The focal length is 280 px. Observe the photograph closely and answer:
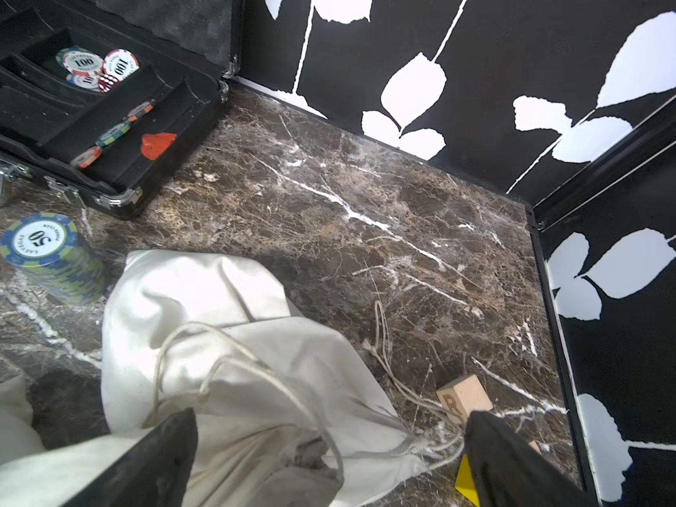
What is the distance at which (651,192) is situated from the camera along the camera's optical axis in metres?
0.392

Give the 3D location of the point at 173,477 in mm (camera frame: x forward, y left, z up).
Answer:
(78, 48, -60)

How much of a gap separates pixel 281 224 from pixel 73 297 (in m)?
0.190

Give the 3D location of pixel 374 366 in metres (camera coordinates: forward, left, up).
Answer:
(0.276, -0.035, -0.103)

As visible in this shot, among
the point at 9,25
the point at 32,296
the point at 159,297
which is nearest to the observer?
the point at 159,297

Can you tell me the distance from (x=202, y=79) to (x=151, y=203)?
0.166m

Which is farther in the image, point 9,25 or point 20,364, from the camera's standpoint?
point 9,25

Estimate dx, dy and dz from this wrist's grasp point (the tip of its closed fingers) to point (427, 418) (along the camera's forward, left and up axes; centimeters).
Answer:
(17.3, -8.7, -9.2)

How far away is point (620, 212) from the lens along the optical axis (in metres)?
0.420

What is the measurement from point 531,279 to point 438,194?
0.553 ft

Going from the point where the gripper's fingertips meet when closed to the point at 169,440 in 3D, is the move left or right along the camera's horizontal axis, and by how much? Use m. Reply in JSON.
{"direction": "left", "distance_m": 0.044}

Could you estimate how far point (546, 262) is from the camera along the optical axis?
513 mm

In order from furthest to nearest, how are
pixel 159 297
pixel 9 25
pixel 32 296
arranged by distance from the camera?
pixel 9 25 → pixel 32 296 → pixel 159 297

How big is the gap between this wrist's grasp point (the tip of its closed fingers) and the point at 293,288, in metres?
0.201

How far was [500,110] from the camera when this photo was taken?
420 millimetres

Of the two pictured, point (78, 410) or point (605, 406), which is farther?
point (605, 406)

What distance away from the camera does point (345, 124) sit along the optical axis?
0.468 m

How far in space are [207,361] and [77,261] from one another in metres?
0.131

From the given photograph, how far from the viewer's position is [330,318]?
28.6cm

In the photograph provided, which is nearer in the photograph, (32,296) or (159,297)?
(159,297)

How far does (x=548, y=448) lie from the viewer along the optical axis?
0.951 feet

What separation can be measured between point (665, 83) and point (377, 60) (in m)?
0.349

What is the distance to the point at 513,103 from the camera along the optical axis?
410 millimetres

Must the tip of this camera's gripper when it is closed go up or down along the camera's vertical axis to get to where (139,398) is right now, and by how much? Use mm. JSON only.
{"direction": "down", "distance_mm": 23}

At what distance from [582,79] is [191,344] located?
514mm

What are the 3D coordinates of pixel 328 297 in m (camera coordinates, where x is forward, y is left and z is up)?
(0.296, 0.011, -0.043)

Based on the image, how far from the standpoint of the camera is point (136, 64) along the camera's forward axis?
1.111 feet
